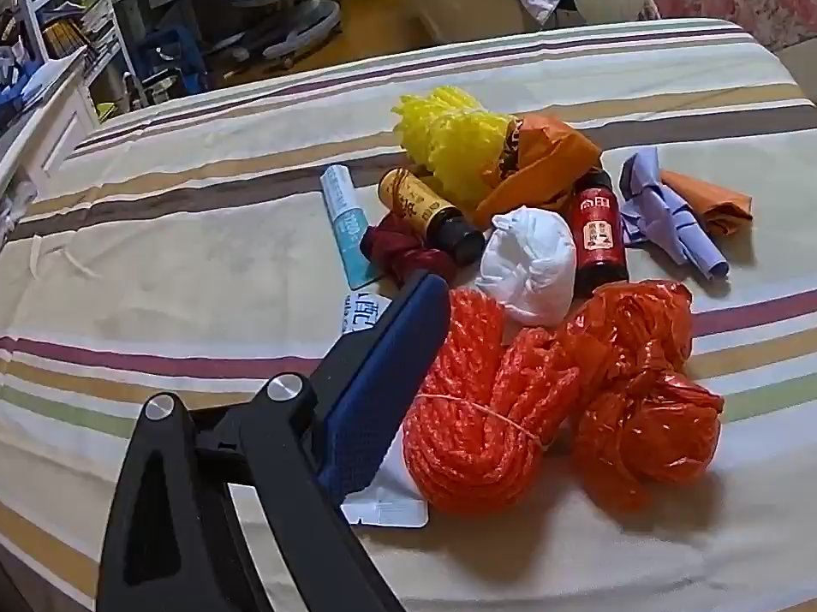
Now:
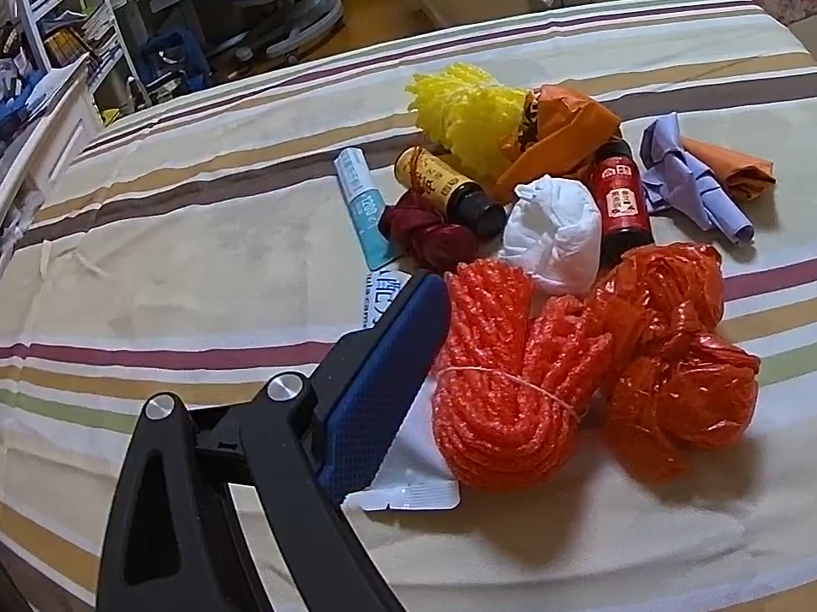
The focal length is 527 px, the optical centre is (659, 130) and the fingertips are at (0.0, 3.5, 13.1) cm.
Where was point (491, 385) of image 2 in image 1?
[458, 414]
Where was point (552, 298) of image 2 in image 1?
[525, 329]
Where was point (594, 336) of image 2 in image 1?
[562, 370]
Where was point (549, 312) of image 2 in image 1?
[519, 344]
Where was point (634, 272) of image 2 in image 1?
[603, 309]
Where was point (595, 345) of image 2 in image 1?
[562, 378]
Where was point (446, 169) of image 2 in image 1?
[428, 193]
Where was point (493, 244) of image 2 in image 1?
[471, 270]
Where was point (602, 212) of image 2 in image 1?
[577, 245]
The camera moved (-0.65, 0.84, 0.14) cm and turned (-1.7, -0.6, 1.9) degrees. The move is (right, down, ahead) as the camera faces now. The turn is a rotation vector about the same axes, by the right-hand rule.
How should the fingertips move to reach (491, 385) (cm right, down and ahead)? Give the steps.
In image 1: (458, 414)
Lens distortion: too large to triangulate
Depth by eye ≈ 12.8 cm
Right of the camera ≈ -4.7 cm
Down from the camera ≈ 7.1 cm
From the fingertips = (right, down, depth) - fingertips = (-4.7, 7.1, 12.8) - (0.0, 3.5, 13.1) = (-4.7, 3.6, -0.3) cm
Between the fingers? no
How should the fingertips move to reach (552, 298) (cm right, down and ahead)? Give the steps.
In image 1: (525, 329)
Lens distortion: too large to triangulate
Depth by eye ≈ 16.8 cm
Right of the camera ≈ -3.6 cm
Down from the camera ≈ 5.7 cm
From the fingertips = (right, down, depth) - fingertips = (-3.6, 5.7, 16.8) - (0.0, 3.5, 13.1) = (-3.6, 2.2, 3.7) cm
Between the fingers? no
